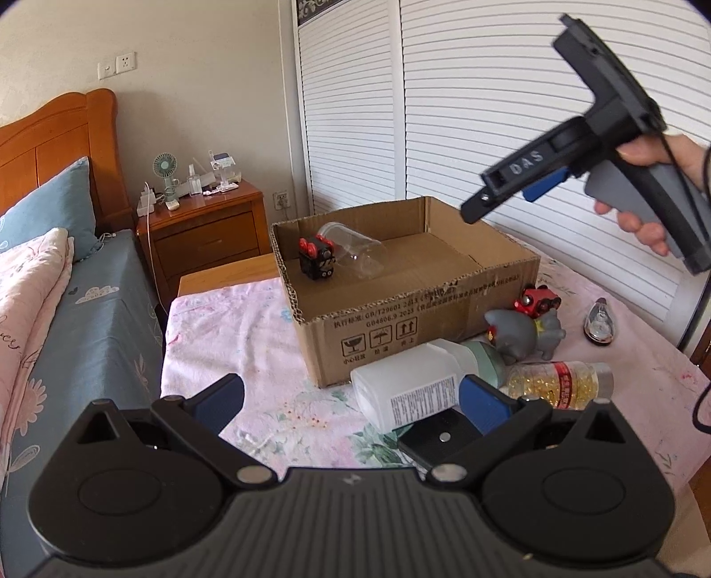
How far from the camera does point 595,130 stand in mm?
135

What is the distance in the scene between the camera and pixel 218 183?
124.8 cm

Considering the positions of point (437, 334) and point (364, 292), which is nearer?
point (437, 334)

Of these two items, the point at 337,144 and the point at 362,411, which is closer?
the point at 362,411

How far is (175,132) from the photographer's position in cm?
115.5

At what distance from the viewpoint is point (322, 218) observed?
456 millimetres

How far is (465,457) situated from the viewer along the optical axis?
0.213 feet

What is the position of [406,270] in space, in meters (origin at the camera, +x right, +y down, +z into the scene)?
(0.071, -0.035, 0.416)

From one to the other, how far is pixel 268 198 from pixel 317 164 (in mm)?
309

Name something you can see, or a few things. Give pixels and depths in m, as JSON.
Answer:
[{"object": "white bottle", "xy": [408, 387], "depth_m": 0.215}, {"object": "desk", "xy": [230, 329], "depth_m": 0.363}]

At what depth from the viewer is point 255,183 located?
58.34 inches

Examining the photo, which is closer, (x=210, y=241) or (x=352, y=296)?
(x=352, y=296)

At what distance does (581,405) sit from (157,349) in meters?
0.961

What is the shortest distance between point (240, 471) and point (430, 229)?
49.7cm

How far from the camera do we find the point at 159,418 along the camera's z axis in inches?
3.05

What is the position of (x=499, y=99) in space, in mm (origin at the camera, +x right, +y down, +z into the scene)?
(303, -404, 532)

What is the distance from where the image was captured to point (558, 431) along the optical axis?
0.077 m

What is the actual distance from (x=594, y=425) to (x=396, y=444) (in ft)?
0.586
